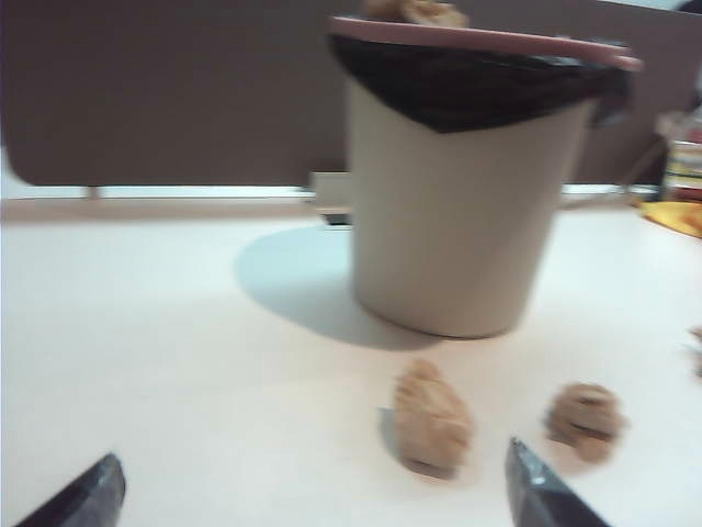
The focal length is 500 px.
The depth offset of the spot at pixel (359, 299) relative to the white table at (166, 328) is 2.7 inches.
The tan paper wad at (431, 418) has a depth from the camera of 12.5 inches.
The real-world distance between the tan paper wad at (431, 418) and the spot at pixel (541, 482) is approximately 9.6 inches.
The camera sees the spot at pixel (522, 216) at a depth of 16.4 inches.
From the lens, the spot at pixel (488, 400) is about 15.4 inches away.
In this photo, of the spot at pixel (246, 450) and the spot at pixel (178, 190), the more distant one is the spot at pixel (178, 190).
The spot at pixel (541, 482) has a depth from the camera of 3.2 inches.
The vector from the white table at (166, 328) to the spot at pixel (522, 216) has a length of 12.7 inches.
